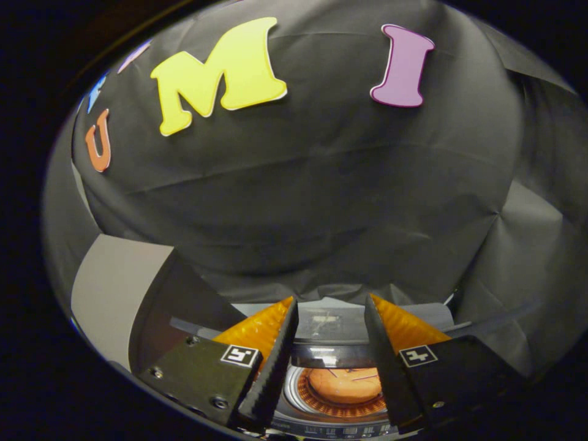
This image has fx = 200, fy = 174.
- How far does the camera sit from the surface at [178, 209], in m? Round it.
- 0.60 metres.
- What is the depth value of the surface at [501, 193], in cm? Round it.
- 31 centimetres.
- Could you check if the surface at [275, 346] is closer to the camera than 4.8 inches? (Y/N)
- Y.
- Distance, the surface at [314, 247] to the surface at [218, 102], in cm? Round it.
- 63 centimetres.
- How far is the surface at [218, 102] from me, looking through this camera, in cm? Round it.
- 33 centimetres.
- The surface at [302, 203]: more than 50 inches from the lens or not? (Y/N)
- N.
